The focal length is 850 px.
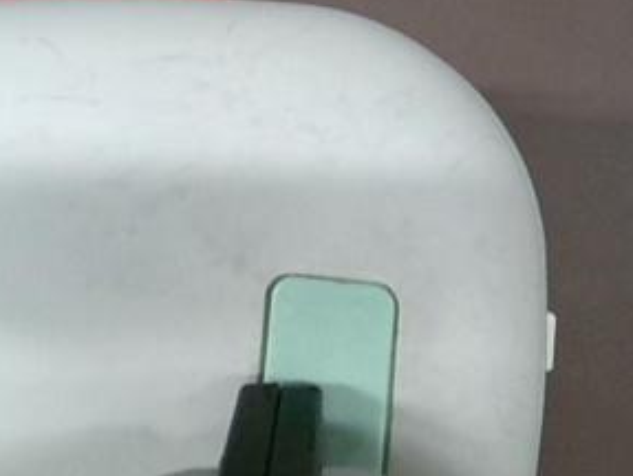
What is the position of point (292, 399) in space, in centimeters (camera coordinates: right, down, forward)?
(-0.4, 2.8, 15.2)

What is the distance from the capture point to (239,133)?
0.561ft

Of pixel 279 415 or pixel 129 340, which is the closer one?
pixel 279 415

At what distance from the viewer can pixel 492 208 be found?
6.64 inches

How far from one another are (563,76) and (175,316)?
0.213m

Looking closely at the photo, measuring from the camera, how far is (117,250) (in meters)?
0.175

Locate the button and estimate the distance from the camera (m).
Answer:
[334,358], 0.168 m

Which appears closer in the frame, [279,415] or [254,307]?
[279,415]

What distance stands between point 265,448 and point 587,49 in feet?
0.802

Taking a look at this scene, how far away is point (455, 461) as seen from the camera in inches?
6.62

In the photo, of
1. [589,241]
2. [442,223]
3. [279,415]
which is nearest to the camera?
[279,415]

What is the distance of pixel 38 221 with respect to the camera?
17.8cm

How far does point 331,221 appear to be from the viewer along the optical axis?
169 mm

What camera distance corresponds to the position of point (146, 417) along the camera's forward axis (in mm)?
175

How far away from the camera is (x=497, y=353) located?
0.168 m

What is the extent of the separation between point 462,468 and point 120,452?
0.067 m

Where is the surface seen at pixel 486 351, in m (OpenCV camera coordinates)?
(0.033, 0.022, 0.168)

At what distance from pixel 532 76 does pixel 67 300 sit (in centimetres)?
21.8

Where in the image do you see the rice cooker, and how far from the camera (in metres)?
(157, 280), 0.174 metres
